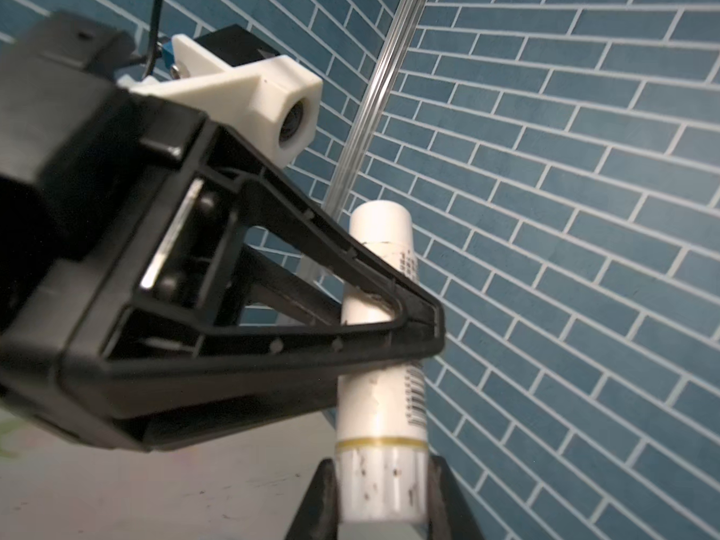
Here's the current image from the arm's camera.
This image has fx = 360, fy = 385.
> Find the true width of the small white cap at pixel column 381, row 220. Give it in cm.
about 2.2 cm
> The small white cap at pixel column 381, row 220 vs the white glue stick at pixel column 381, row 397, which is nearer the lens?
the white glue stick
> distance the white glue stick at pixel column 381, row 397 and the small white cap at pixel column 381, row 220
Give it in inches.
about 2.2 in
